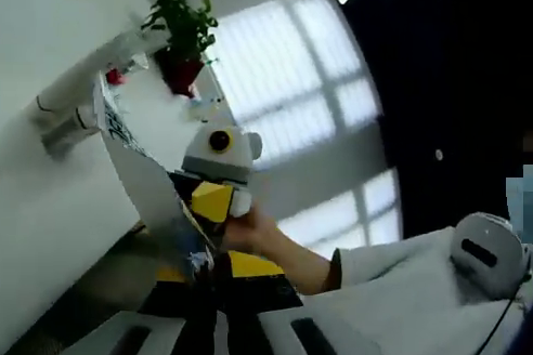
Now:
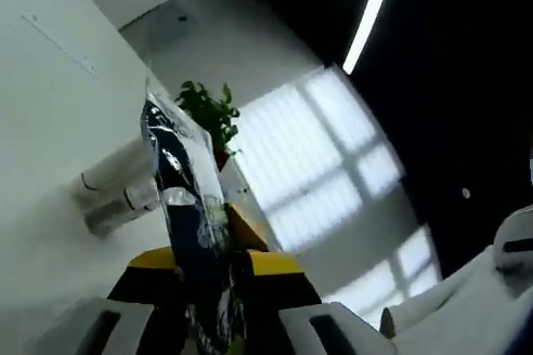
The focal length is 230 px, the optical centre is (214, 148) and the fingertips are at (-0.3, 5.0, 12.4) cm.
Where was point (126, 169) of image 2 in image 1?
[78, 87]
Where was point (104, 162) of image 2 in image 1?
[58, 83]
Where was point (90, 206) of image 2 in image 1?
[47, 127]
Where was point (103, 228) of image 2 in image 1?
[61, 147]
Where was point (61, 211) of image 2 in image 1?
[18, 138]
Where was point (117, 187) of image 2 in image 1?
[70, 106]
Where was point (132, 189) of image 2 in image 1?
[84, 108]
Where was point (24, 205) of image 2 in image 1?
out of view
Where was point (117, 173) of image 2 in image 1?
[70, 92]
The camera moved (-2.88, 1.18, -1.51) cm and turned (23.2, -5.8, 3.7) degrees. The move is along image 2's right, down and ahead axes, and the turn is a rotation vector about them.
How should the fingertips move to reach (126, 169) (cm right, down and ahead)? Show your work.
In image 1: (78, 87)
Lens distortion: too large to triangulate
Depth by eye: about 27.4 cm
Right of the camera: about -11.1 cm
Down from the camera: about 2.7 cm
Offset = (right, down, depth) - fingertips = (-11.1, 2.7, 27.4) - (-0.3, 5.0, 12.4) = (-10.8, -2.3, 15.0) cm
Would the fingertips close on that exact spot? no
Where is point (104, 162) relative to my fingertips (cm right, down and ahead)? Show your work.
In image 1: (58, 83)
Lens distortion: too large to triangulate
Depth by eye: about 26.5 cm
Right of the camera: about -13.7 cm
Down from the camera: about 1.8 cm
Offset = (right, down, depth) - fingertips = (-13.7, 1.8, 26.5) - (-0.3, 5.0, 12.4) = (-13.4, -3.2, 14.1) cm
Would the fingertips close on that exact spot? no
